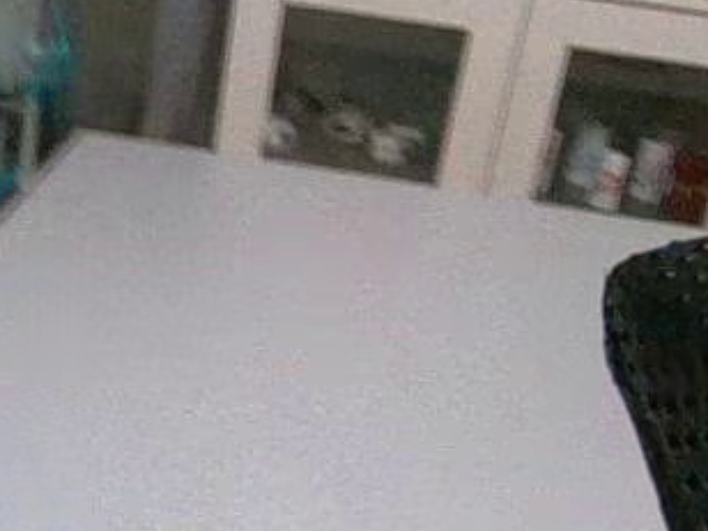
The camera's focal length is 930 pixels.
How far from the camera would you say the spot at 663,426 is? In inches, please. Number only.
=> 3.8
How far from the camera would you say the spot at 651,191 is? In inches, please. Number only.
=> 51.1
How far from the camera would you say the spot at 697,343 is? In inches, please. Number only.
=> 3.6
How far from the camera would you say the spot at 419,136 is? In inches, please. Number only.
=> 47.0
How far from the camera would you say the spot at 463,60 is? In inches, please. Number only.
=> 44.2
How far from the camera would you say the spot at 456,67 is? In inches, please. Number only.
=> 45.0
